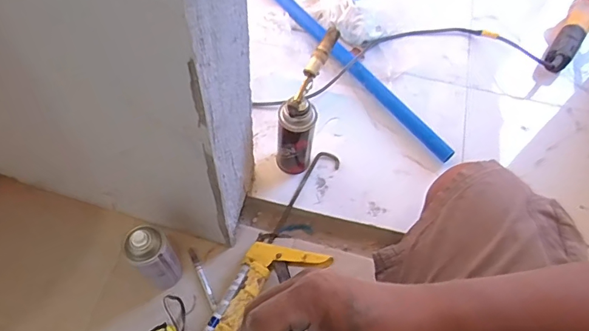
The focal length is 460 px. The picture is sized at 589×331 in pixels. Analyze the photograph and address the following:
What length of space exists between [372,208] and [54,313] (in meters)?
0.593

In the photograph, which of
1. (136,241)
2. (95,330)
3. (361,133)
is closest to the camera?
(136,241)

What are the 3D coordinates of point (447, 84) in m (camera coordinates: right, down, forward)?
(0.337, -0.179, 1.009)

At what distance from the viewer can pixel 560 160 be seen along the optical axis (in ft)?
3.044

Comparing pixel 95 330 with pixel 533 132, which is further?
pixel 533 132

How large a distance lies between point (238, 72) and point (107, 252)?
453 mm

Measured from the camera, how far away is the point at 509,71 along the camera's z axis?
1.130 meters

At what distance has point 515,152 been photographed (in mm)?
963

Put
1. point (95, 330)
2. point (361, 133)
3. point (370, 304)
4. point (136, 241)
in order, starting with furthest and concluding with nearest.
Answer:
point (361, 133)
point (95, 330)
point (136, 241)
point (370, 304)

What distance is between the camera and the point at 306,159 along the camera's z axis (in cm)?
87.3

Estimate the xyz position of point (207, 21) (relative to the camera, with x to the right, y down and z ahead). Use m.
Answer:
(-0.079, -0.132, 0.419)

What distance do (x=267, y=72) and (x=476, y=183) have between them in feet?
2.097

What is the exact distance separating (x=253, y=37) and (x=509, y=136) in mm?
606

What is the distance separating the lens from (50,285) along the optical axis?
31.76 inches

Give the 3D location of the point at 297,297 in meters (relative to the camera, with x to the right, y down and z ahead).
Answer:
(0.002, 0.086, 0.297)

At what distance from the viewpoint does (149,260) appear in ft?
2.209

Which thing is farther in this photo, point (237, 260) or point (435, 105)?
point (435, 105)

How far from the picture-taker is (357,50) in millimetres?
1024

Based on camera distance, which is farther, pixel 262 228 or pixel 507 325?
pixel 262 228

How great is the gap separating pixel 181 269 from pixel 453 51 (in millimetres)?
776

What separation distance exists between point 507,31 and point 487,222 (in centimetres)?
88.9

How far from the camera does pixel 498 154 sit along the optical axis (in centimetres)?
95.0

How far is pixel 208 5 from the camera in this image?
0.410 meters
